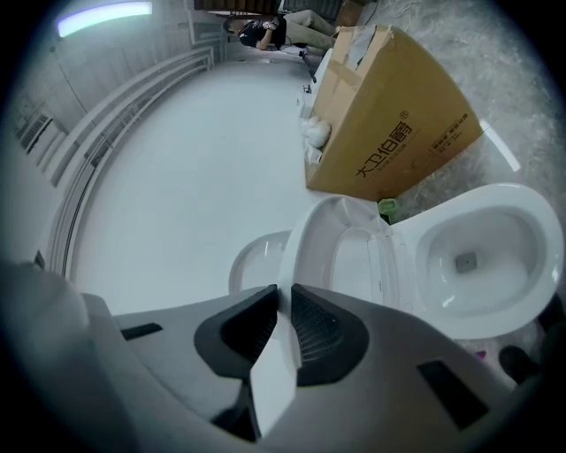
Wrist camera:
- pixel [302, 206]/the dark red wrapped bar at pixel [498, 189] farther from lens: no dark red wrapped bar in this image
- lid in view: Y
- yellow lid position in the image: no yellow lid in view
